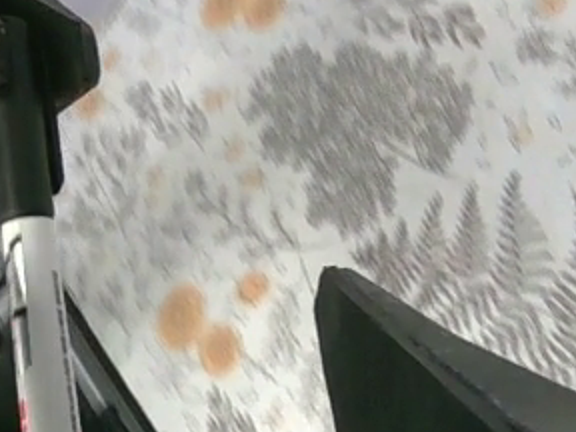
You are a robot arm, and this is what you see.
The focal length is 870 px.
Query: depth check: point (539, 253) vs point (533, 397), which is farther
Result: point (539, 253)
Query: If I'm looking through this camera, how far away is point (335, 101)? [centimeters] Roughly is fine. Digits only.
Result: 49
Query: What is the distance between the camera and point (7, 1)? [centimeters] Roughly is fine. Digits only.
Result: 18
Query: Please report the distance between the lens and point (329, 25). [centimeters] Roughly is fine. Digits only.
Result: 51
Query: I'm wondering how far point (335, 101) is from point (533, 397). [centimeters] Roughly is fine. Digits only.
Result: 40
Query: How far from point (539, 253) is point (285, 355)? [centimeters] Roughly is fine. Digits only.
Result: 14
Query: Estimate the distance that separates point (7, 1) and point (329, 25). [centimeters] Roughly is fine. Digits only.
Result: 35
